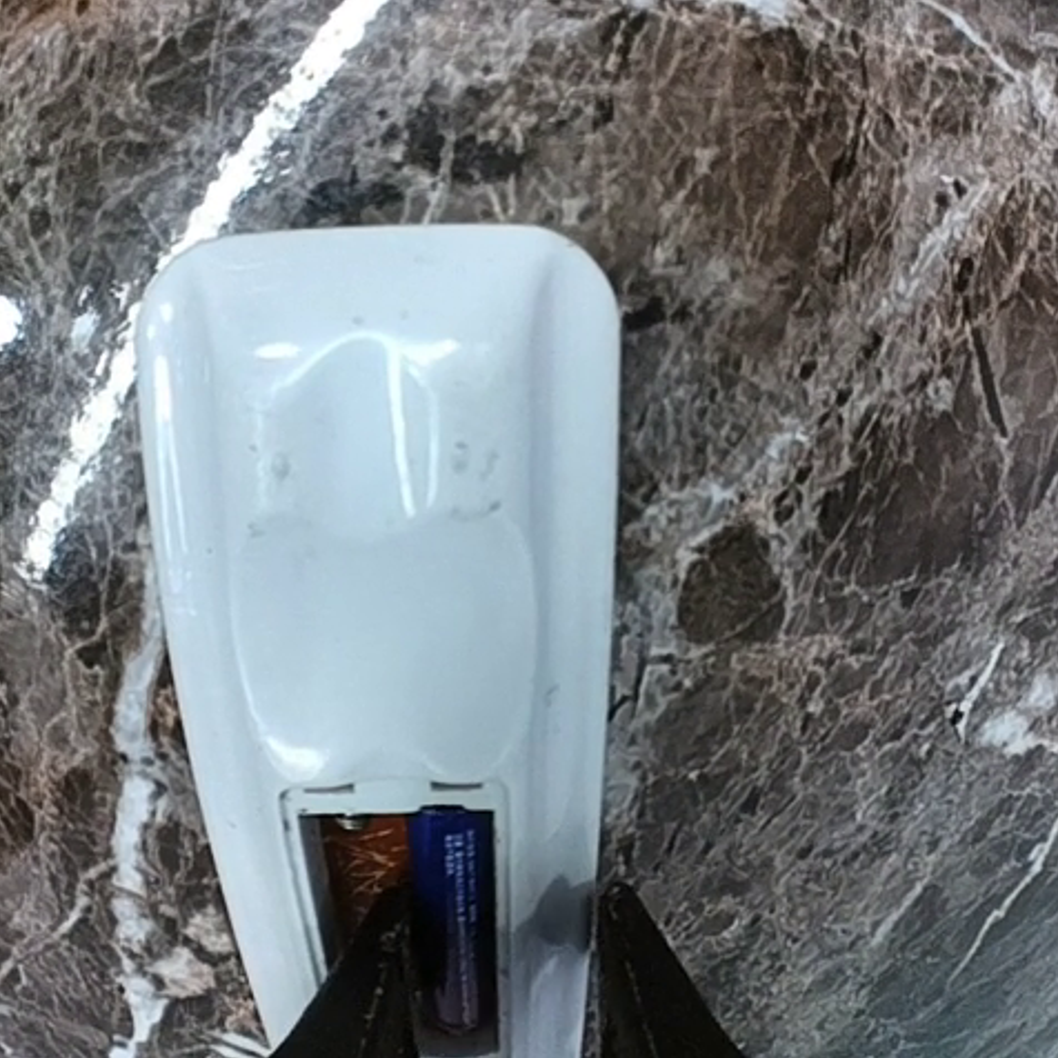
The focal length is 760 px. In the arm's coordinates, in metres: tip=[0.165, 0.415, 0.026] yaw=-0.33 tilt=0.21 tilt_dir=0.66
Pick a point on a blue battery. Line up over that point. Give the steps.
Blue battery: pixel (452, 841)
Where the gripper would land: (506, 916)
Gap right in the image ≈ -0.007 m
Gap up in the image ≈ 0.020 m
Image right, in the arm's axes = (cos(yaw), sin(yaw)) = (cos(-0.33), sin(-0.33)) = (0.946, -0.324)
Image up, in the arm's axes = (-sin(yaw), cos(yaw)) = (0.324, 0.946)
Move = gap right * image right + gap up * image up = -0.007 * (0.946, -0.324) + 0.020 * (0.324, 0.946) = (0.000, 0.021) m
New position = tip + move = (0.165, 0.415) + (0.000, 0.021) = (0.165, 0.436) m
Length of the move = sqrt(0.000^2 + 0.021^2) = 0.021 m
Lined up before moving (within 0.02 m)? 0.021 >= 0.02, so no
